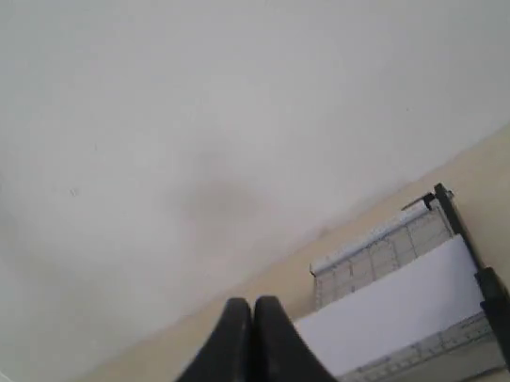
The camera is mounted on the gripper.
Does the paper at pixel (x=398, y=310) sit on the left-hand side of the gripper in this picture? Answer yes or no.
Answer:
No
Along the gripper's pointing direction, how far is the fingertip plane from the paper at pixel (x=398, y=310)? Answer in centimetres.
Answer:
27.6
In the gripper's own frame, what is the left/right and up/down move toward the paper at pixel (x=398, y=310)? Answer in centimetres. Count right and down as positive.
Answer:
14.0, 17.5
